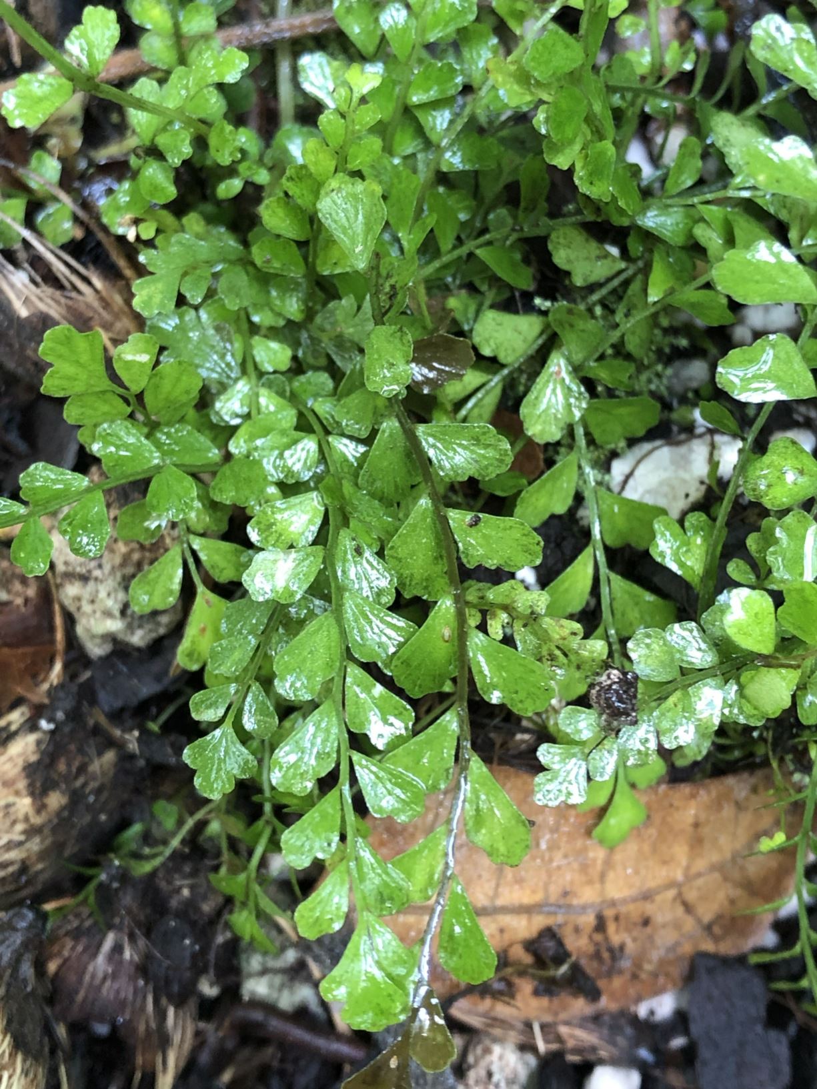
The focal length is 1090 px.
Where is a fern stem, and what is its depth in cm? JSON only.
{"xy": [460, 701], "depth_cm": 13.2}
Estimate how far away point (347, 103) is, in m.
0.130
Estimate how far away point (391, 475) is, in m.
0.134
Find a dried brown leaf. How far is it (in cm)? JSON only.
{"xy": [612, 892], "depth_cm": 17.0}
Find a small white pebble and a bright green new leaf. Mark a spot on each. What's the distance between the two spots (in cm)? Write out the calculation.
Small white pebble: pixel (673, 469), depth ≈ 16.5 cm
Bright green new leaf: pixel (371, 977), depth ≈ 12.8 cm
Difference in the image plane ≈ 7.6 cm
Depth difference = 16.5 - 12.8 = 3.7 cm
Distance = √(difference in the image plane² + depth difference²) = √(7.6² + 3.7²) = 8.5 cm
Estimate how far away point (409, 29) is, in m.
0.140
